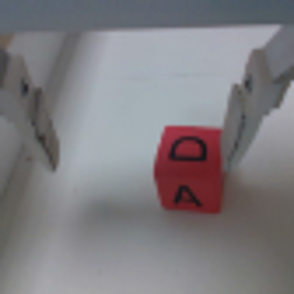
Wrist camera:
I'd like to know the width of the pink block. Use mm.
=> 31mm
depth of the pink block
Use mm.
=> 180mm
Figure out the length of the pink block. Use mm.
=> 43mm
